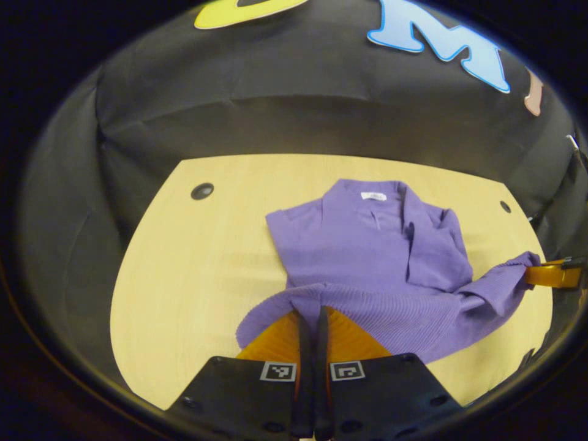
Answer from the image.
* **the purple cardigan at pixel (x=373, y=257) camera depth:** 0.265 m
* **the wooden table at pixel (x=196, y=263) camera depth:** 0.293 m
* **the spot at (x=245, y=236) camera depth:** 0.328 m
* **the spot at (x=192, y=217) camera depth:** 0.362 m
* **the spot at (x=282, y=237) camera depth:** 0.297 m
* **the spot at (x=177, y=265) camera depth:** 0.290 m
